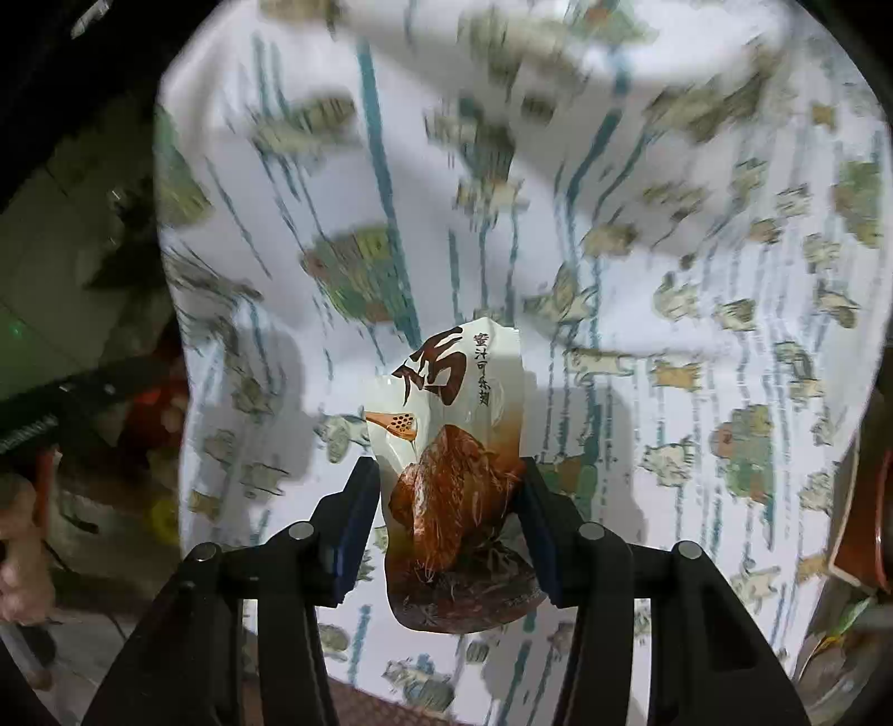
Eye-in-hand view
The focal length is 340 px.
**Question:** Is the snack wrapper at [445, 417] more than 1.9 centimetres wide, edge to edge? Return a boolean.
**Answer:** true

